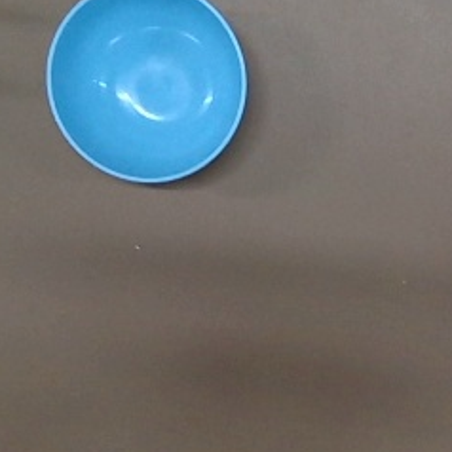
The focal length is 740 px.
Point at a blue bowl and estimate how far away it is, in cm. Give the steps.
Position in the image: (147, 65)
Endpoints: (48, 81), (245, 81)
Apparent size = 245 - 48 = 197 px
Actual size ≈ 13.4 cm
Depth = focal length · actual size / apparent size = 740 · 13.4 / 197 = 50.3 cm
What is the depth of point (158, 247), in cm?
56.7
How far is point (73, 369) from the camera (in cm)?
58.5
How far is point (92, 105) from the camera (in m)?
0.52
